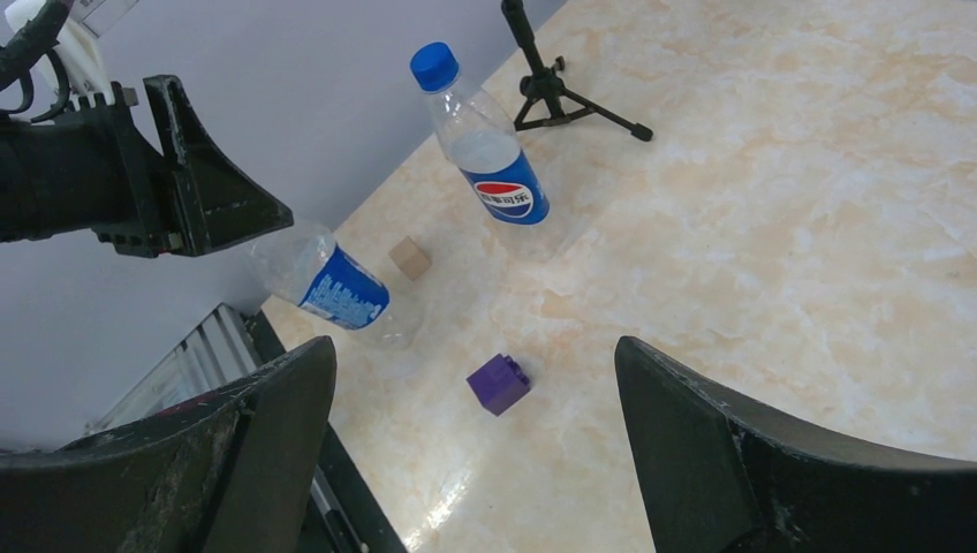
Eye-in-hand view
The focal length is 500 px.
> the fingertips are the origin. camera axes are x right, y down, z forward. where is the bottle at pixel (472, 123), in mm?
-8, -135, 215
